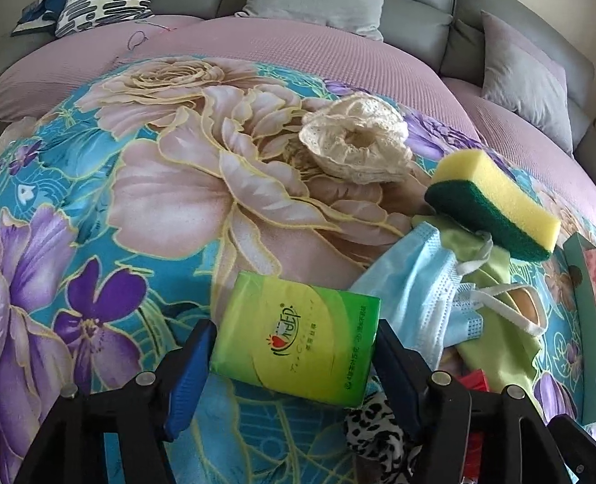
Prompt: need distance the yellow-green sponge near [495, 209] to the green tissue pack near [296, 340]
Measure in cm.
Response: Estimated: 13.7 centimeters.

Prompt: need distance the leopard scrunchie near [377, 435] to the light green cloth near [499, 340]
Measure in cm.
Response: Estimated: 10.5 centimeters.

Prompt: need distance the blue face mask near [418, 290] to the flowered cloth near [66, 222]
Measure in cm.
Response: Estimated: 22.0 centimeters.

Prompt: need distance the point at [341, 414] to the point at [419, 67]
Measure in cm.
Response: Estimated: 71.2 centimeters.

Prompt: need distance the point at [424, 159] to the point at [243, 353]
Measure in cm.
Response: Estimated: 24.8 centimeters.

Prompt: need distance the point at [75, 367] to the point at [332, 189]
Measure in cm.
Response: Estimated: 19.4 centimeters.

